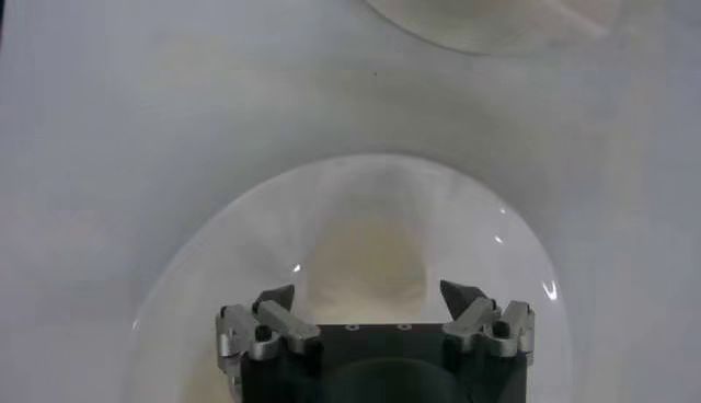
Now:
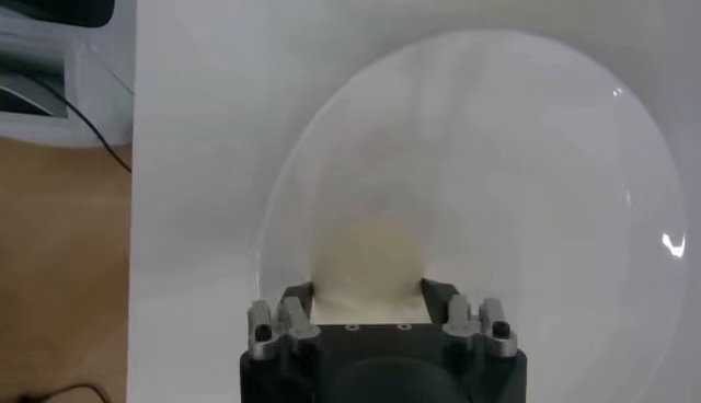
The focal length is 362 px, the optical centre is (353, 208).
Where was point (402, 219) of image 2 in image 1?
hidden
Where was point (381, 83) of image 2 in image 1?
[265, 203]
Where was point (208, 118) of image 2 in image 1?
[77, 230]
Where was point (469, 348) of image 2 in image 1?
on the gripper
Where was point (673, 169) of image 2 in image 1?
[555, 281]
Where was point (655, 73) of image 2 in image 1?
[543, 184]
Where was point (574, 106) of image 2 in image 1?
[464, 221]
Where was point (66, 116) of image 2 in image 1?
out of view
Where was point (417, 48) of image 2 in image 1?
[301, 171]
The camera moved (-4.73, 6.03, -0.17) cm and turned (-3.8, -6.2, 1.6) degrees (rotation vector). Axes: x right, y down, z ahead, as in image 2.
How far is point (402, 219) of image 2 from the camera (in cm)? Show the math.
Same point in image 1: hidden, so can't triangulate
Depth by eye ≈ 25.2 cm
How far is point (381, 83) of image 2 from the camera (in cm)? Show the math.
Same point in image 1: (265, 203)
Lens distortion: small
Without the rotation = (265, 203) rotated by (3.8, 6.2, -1.6) degrees = (305, 181)
Parallax in y = 181 − 83 = 98 px
Pixels from centre = 181 − 208 = -27 px
Depth = (focal length × move down − pixels from centre × move ahead) / parallax = (362 × 6.03 − (-27) × (-0.17)) / 98 = (2182.86 − 4.59) / 98 = 2178.27 / 98 = 22.2 cm
